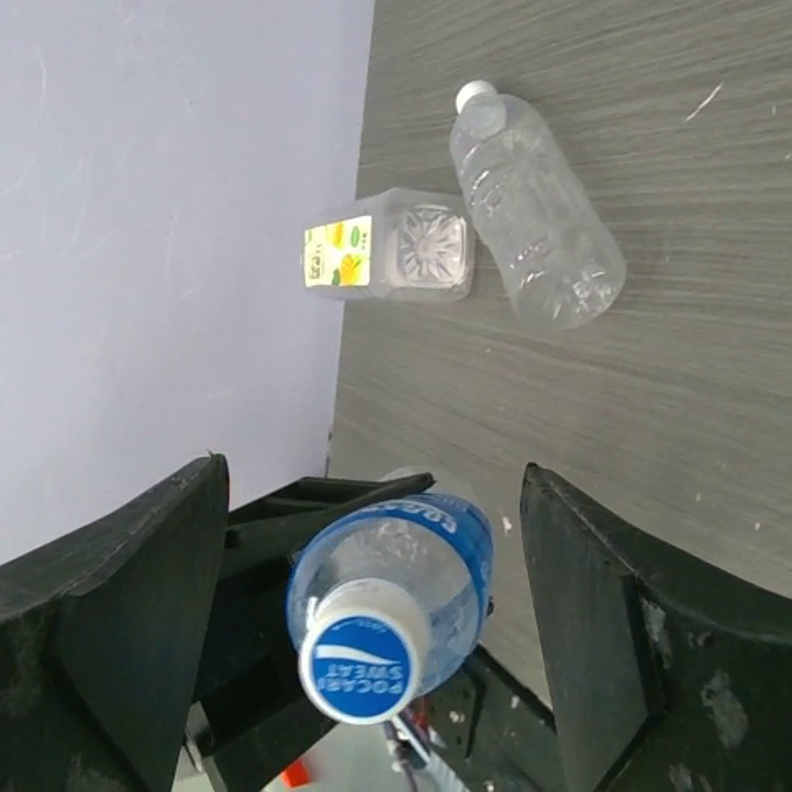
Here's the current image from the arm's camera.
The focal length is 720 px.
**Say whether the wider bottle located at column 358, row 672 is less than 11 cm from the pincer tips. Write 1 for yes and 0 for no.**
1

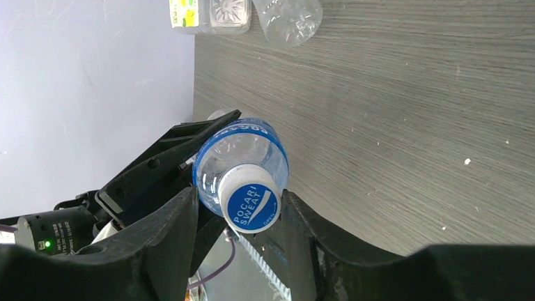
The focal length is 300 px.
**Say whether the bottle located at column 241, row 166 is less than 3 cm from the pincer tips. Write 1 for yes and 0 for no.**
1

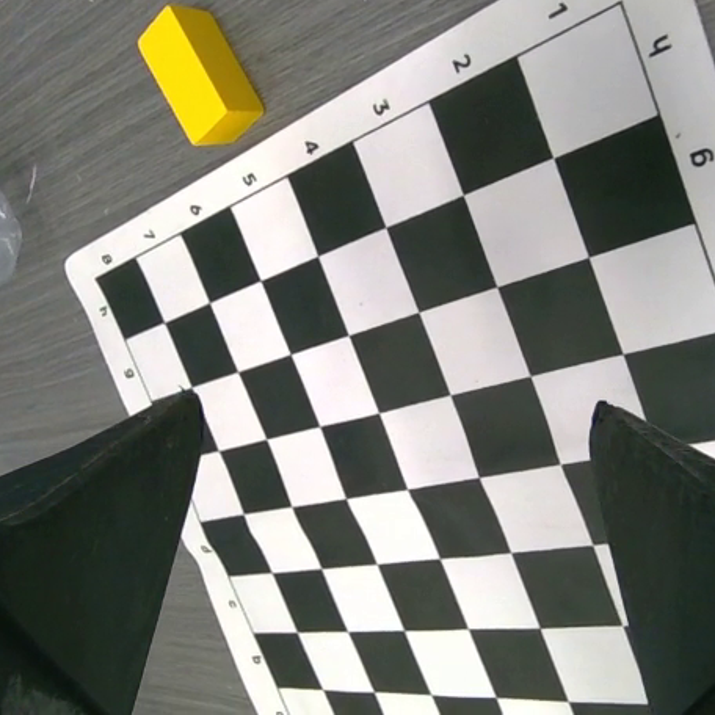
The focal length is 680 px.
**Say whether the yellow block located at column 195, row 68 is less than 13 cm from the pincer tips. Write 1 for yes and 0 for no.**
0

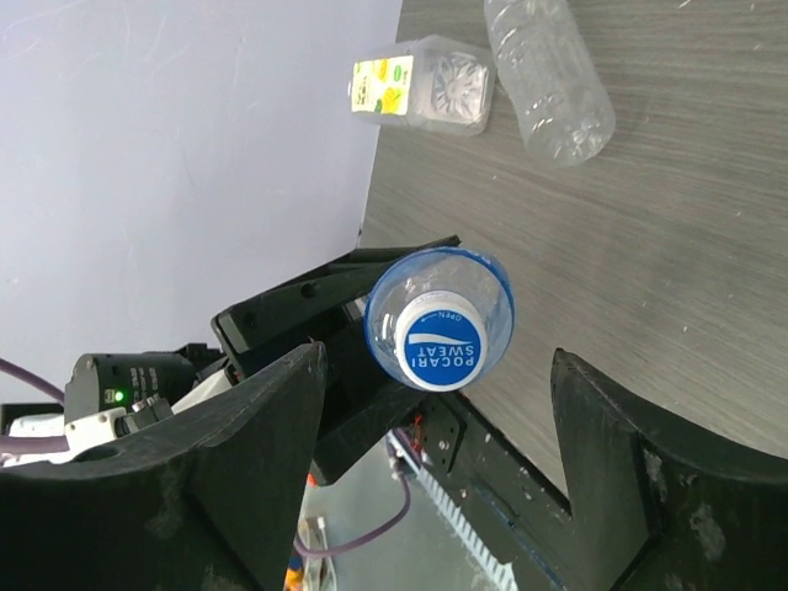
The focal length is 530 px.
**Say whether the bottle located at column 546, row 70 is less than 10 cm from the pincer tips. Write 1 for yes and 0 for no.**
0

